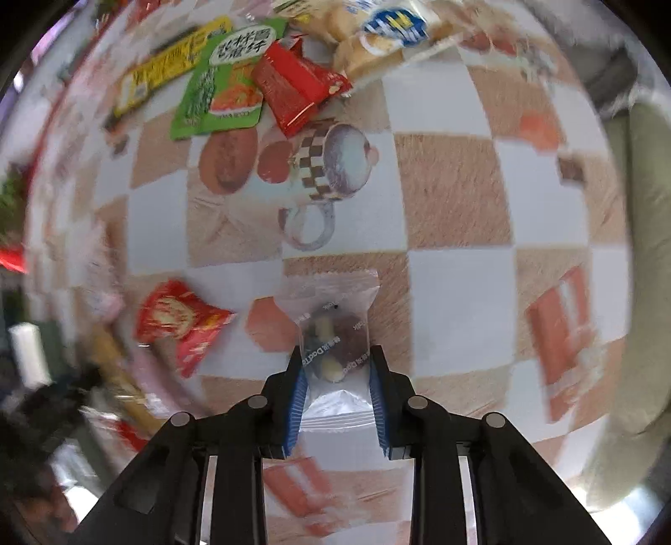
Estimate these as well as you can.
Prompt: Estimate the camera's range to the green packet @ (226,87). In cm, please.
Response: The depth is 12.4 centimetres.

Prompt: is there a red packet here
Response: yes

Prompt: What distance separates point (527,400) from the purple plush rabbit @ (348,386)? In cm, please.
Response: There isn't a purple plush rabbit in this view.

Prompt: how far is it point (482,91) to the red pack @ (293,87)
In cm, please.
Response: roughly 12.2 centimetres

